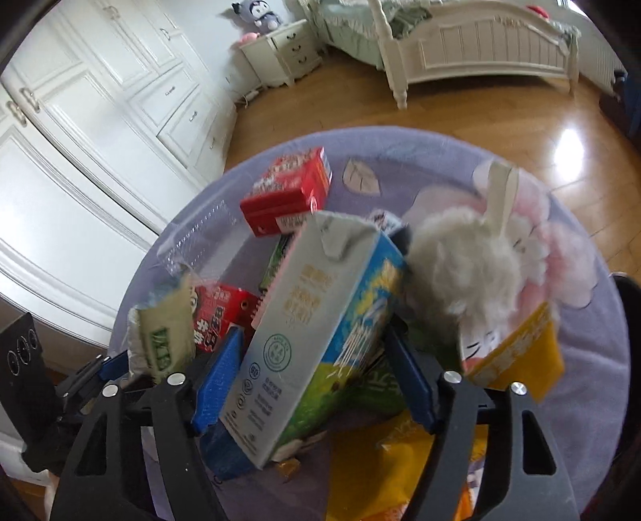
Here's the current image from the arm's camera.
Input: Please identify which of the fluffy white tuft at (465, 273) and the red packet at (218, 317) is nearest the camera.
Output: the fluffy white tuft
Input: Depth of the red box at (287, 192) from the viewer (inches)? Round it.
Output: 6 inches
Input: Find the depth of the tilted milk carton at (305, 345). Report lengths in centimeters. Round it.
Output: 9 centimeters
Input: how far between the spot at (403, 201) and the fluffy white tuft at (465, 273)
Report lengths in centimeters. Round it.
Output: 10 centimeters
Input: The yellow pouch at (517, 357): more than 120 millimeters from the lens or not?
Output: no
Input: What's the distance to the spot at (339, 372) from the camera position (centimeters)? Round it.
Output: 9 centimeters
